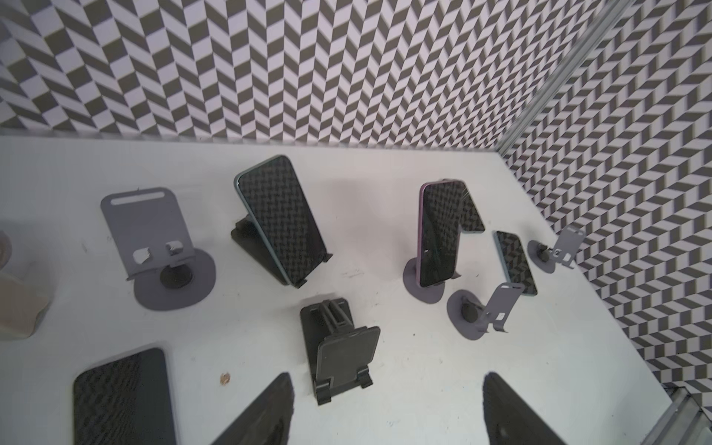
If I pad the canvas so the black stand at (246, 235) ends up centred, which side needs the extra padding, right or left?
left
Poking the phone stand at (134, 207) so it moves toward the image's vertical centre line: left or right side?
left
